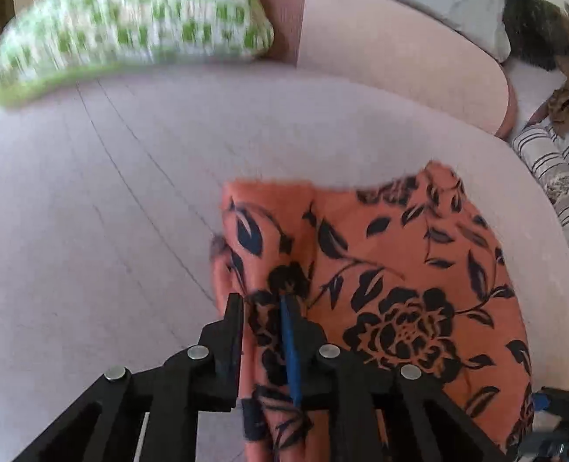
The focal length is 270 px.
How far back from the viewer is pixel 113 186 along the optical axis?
0.626ft

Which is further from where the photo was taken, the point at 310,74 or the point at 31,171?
the point at 310,74

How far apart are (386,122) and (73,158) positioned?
41.0 centimetres

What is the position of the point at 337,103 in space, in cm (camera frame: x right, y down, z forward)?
(8.2, -18.8, 36.3)

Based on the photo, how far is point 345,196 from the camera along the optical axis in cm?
16.8

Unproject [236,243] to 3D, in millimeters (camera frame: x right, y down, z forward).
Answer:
(-23, 6, 127)

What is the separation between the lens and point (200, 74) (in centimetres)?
33.8

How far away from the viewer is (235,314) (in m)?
0.097

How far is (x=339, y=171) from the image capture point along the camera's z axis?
0.261 metres

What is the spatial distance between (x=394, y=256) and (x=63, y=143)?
327mm

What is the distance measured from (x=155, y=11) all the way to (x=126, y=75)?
0.113m

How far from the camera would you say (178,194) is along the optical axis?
201 millimetres

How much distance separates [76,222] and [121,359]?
0.114 meters

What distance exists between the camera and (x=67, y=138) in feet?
0.700

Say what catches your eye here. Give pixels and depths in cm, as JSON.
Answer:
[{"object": "pink bolster", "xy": [390, 49], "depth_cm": 45.3}, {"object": "pale quilted bed", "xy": [61, 238], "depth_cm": 15.2}, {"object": "green-and-white checked pillow", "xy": [136, 19], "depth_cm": 25.4}]

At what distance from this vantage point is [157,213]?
18.6cm

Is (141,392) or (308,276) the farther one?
(308,276)

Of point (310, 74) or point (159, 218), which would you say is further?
point (310, 74)
